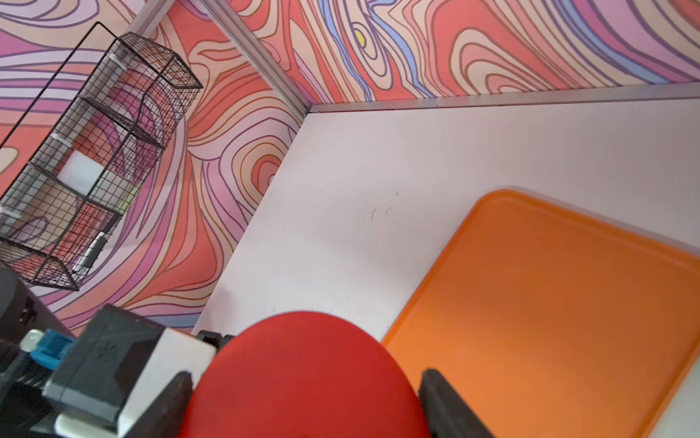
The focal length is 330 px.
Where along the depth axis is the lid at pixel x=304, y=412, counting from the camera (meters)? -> 0.078 meters
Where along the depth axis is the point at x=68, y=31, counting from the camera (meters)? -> 0.488 meters
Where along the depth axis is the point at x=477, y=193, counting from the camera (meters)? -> 0.490 meters
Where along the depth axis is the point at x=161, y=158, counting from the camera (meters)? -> 0.641 meters
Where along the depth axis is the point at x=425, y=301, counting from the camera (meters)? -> 0.455 meters
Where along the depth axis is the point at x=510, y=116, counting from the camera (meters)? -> 0.518 meters
